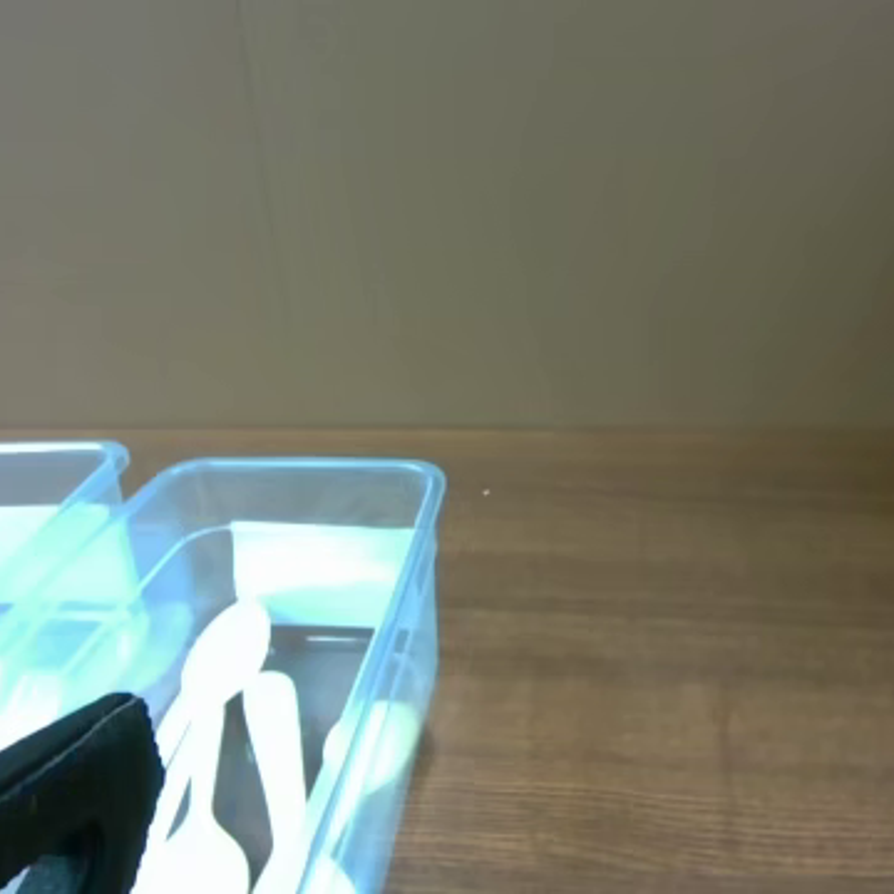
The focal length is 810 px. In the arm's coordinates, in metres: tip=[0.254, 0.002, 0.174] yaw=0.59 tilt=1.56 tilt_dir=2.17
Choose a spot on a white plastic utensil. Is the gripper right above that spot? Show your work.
White plastic utensil: pixel (269, 694)
Where the gripper would land: below the image
Error right in the image ≈ -0.124 m
Error up in the image ≈ 0.195 m
Image right, in the arm's axes = (cos(yaw), sin(yaw)) = (cos(0.59), sin(0.59)) = (0.831, 0.556)
Image up, in the arm's axes = (-sin(yaw), cos(yaw)) = (-0.556, 0.831)
Move = error right × image right + error up × image up = -0.124 × (0.831, 0.556) + 0.195 × (-0.556, 0.831) = (-0.211, 0.093) m
Goal = tip + move = (0.254, 0.002) + (-0.211, 0.093) = (0.043, 0.095) m
Length of the move = √((-0.211)² + 0.093²) = 0.231 m
Lined up (within 0.02 m)? 0.231 ≥ 0.02, so no
